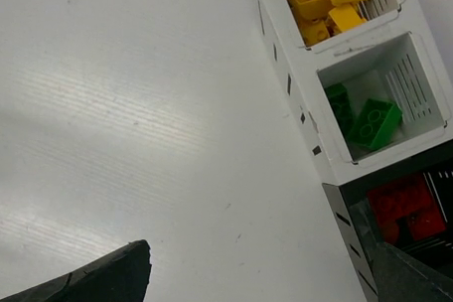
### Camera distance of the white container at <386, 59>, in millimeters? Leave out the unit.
345

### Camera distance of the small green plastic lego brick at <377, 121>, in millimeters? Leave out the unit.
363

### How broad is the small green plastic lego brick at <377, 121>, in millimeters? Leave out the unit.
37

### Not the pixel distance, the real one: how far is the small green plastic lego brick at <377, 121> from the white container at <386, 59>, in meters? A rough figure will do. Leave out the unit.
0.06

